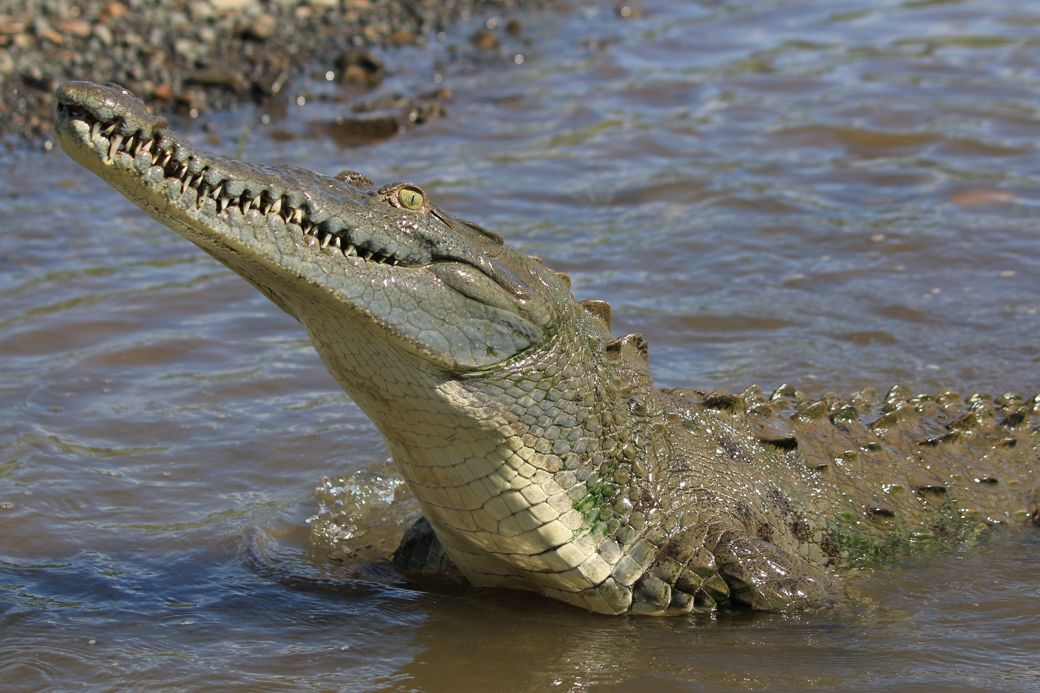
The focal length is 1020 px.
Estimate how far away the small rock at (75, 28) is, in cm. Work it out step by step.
Endpoints: (60, 21), (92, 31)
Physical span ≈ 33.1 cm
Span in the image = √((92 − 60)² + (31 − 21)²) = 34 px
Depth = focal length × physical span ÷ span in the image = 1020 × 33.1 ÷ 34 = 993.0 cm
